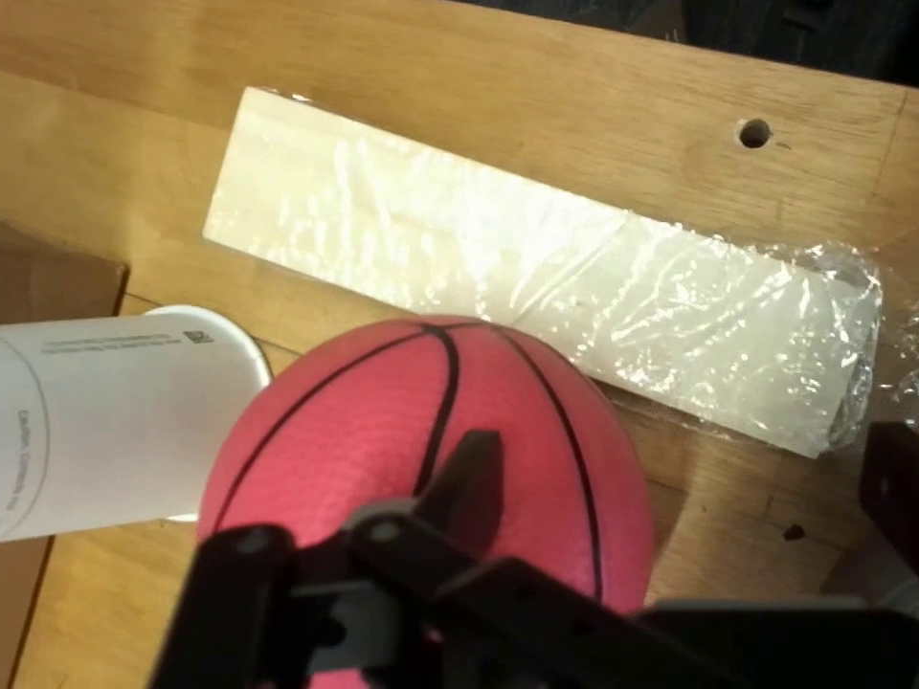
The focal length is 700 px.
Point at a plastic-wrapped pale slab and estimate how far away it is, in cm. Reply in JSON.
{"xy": [545, 269], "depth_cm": 21.9}
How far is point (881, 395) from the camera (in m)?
0.215
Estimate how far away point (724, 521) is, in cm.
22.9
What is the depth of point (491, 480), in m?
0.143
